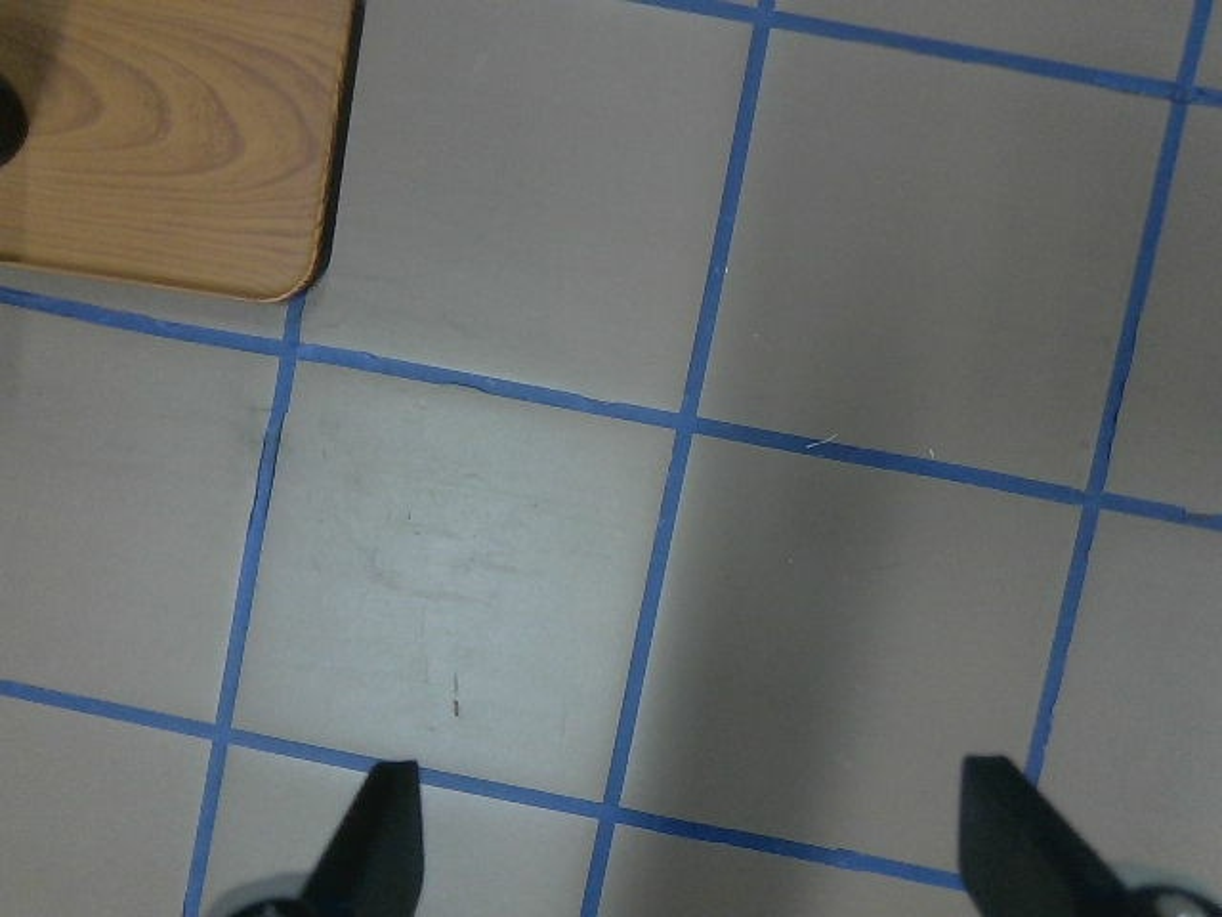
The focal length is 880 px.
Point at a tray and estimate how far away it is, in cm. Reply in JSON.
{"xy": [172, 136], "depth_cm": 52.6}
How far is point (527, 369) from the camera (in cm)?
52.5
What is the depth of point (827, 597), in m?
0.524
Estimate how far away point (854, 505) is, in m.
0.521
